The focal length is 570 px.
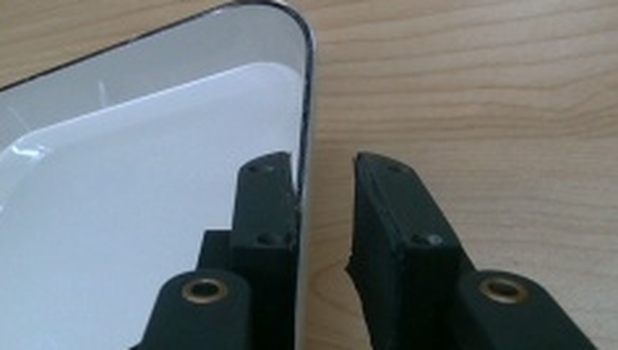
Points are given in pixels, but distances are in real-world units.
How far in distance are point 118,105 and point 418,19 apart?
0.117 meters

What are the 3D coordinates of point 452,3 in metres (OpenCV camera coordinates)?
(0.050, -0.060, 0.201)

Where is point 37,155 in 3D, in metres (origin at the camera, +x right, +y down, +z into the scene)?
(-0.106, -0.008, 0.215)

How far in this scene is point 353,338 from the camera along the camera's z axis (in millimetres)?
148

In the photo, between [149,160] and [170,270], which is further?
[149,160]

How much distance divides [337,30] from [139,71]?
75 millimetres

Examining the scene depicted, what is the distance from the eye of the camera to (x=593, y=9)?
0.601 feet

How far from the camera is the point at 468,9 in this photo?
0.648 ft

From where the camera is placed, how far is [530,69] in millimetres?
178

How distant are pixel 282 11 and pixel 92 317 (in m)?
0.112

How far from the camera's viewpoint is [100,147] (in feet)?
0.679

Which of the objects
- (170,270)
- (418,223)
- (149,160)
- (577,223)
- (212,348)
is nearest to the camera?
(212,348)

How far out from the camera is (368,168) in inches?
4.02

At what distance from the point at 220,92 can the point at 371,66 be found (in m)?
0.055

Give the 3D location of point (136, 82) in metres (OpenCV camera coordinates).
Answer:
(-0.066, -0.035, 0.211)

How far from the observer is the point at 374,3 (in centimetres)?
21.1

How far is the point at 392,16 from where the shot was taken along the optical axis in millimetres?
205

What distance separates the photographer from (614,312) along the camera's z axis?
0.445ft

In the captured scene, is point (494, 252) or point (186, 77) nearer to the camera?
point (494, 252)

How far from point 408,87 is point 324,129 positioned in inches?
1.19

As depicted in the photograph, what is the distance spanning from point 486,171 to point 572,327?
0.328ft

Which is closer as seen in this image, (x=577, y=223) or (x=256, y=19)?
(x=577, y=223)

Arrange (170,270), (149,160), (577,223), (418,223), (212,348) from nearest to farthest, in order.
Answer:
(212,348) → (418,223) → (577,223) → (170,270) → (149,160)
